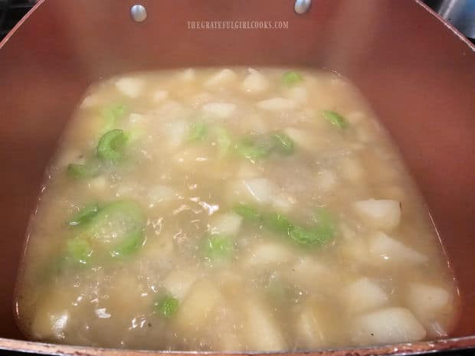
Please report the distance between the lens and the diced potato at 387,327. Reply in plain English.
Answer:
In camera coordinates, the diced potato at 387,327 has a depth of 303 mm.
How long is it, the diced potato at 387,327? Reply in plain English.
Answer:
Based on the photo, the length of the diced potato at 387,327 is estimated at 33 mm.
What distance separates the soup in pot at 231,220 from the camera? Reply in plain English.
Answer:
The soup in pot at 231,220 lies at roughly 343 mm from the camera.
